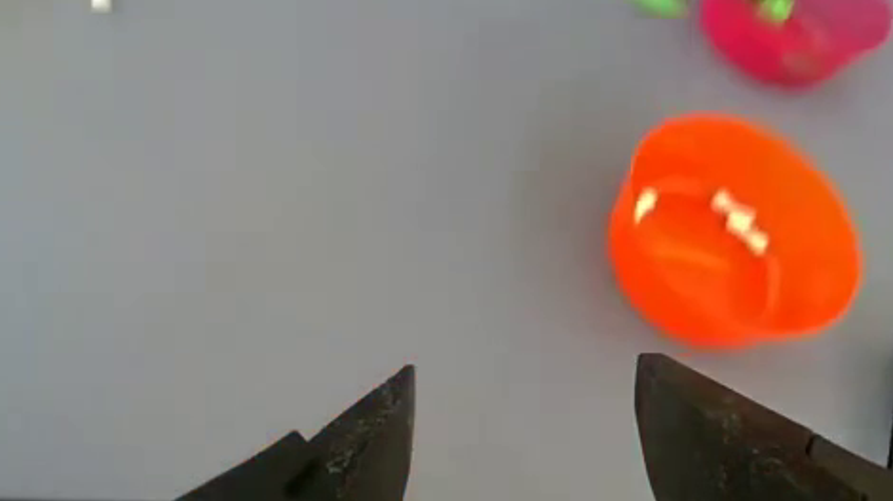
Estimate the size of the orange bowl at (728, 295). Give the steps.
Actual size ≈ 11.5 cm
Opposite edges: (620, 196), (858, 285)
Apparent size = √((858 - 620)² + (285 - 196)²) = 254 px
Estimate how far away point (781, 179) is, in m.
0.317
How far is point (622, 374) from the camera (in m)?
0.284
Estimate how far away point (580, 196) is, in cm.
32.4
